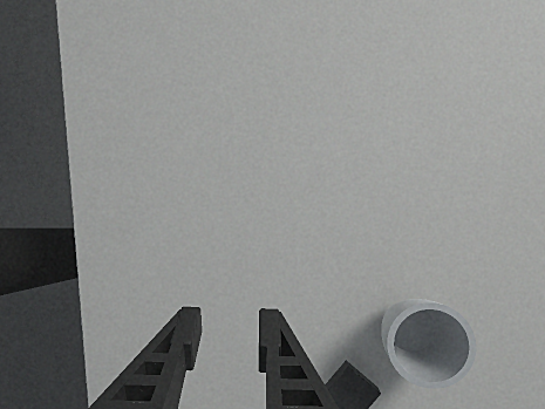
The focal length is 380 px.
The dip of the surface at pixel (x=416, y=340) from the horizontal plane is 0°.
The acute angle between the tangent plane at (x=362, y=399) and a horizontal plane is 0°.
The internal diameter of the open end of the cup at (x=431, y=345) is 53 mm.
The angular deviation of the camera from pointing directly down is 5°.
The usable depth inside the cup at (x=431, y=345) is 48 mm.
